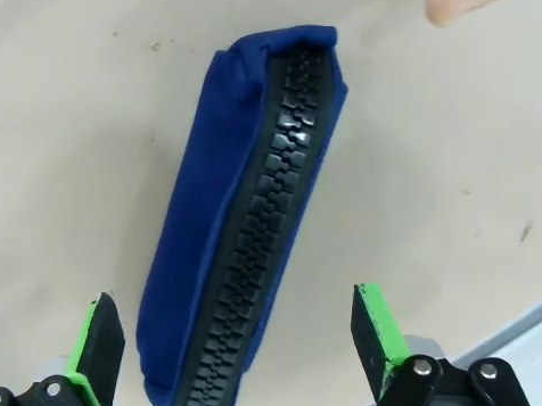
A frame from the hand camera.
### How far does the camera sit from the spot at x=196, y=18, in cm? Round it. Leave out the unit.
22

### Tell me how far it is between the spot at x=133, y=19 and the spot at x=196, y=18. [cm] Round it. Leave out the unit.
4

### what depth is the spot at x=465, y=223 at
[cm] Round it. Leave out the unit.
25

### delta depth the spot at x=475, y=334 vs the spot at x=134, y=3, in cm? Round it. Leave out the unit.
4

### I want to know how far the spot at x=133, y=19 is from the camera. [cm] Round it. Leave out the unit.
22

